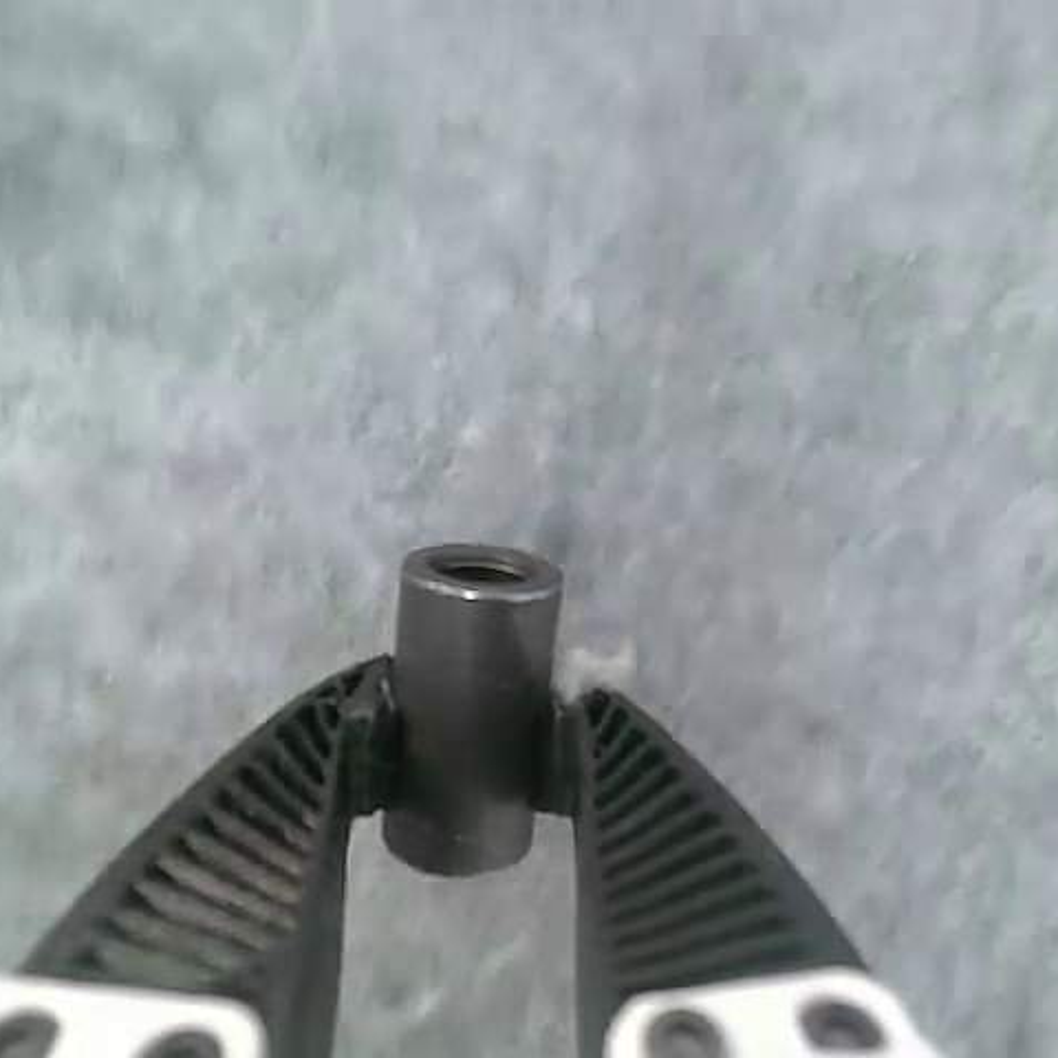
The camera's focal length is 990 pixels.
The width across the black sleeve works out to 1.9 centimetres.
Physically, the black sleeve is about 4.1 centimetres in length.
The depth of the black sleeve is 11.6 centimetres.
